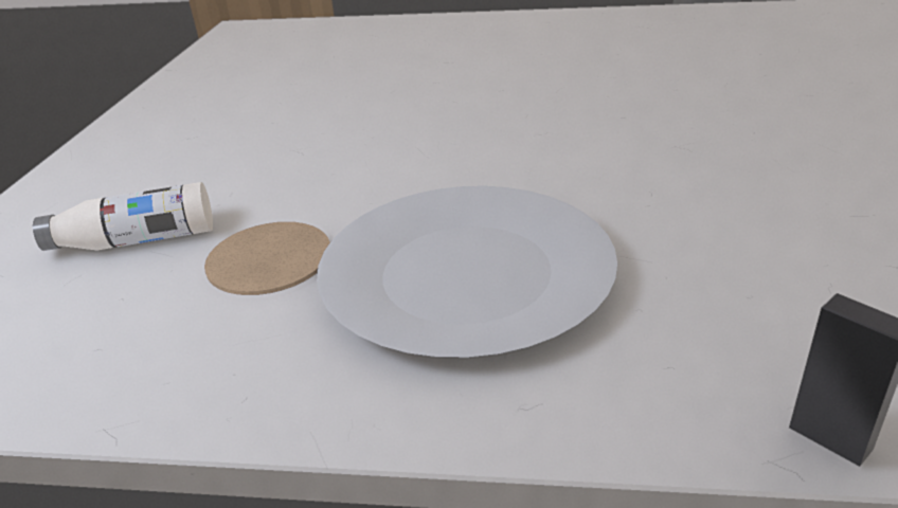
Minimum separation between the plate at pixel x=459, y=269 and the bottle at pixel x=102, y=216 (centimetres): 12 cm
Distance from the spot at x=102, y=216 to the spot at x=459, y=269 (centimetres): 31 cm
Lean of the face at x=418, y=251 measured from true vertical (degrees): 90°
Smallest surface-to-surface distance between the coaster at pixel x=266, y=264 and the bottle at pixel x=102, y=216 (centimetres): 2 cm
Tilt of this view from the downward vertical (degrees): 56°
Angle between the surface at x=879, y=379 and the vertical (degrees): 0°
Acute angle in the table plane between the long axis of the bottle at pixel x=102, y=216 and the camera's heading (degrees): 80°
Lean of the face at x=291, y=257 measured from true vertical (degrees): 90°
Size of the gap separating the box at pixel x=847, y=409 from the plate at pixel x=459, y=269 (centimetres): 14 cm
